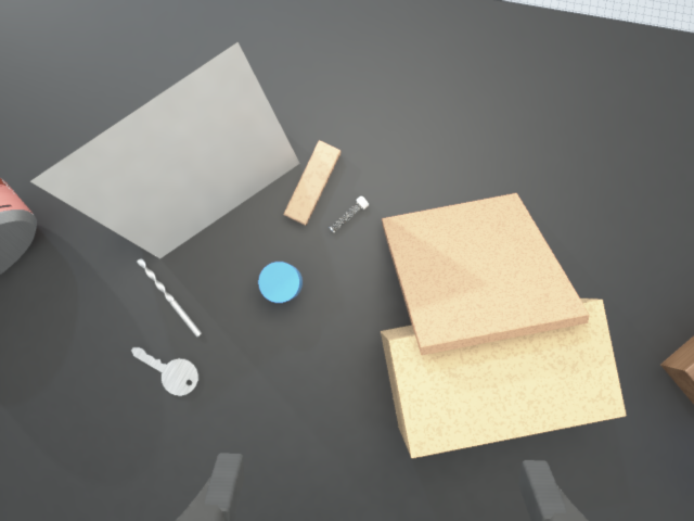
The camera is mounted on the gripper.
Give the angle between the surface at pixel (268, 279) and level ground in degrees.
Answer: 0
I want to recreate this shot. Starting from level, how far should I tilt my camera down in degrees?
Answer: 88
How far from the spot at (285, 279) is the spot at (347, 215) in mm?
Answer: 61
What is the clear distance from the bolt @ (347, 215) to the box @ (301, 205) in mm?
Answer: 14
